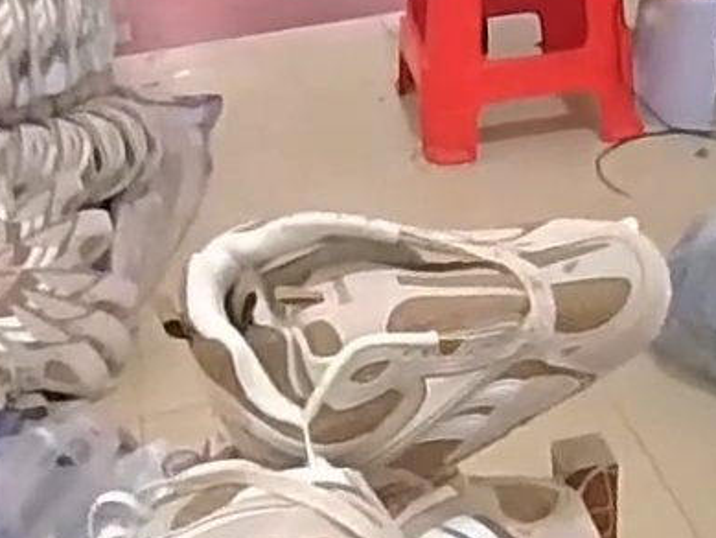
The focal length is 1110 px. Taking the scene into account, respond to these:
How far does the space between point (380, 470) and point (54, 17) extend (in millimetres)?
1535

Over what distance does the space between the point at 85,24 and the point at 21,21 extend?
0.146 metres

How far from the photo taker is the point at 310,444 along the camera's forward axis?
0.502m

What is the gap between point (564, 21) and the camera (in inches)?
93.69

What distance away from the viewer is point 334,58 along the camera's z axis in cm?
260.6

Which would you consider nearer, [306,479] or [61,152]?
[306,479]

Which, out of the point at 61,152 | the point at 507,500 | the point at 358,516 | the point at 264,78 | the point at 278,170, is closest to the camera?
the point at 358,516

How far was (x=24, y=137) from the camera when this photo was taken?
1883 millimetres

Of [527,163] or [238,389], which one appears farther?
[527,163]

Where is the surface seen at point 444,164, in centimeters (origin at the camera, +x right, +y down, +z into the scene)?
(16.4, -19.6, 209.1)

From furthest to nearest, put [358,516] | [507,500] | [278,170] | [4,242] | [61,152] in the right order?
[278,170], [61,152], [4,242], [507,500], [358,516]

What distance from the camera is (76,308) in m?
1.545

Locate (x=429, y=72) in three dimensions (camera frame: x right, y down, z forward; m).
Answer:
(0.135, -0.369, 2.087)

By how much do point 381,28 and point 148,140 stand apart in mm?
889

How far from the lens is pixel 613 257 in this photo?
0.564 metres

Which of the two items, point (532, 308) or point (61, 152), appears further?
point (61, 152)

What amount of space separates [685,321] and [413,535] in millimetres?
876

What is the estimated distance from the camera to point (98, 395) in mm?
1548

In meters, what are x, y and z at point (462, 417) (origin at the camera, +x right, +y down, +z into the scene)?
(0.051, 0.072, 0.538)

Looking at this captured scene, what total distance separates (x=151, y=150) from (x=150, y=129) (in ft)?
0.144

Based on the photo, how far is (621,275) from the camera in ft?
1.839

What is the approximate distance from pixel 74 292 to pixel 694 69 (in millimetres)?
1165

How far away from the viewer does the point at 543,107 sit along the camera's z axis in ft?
7.609
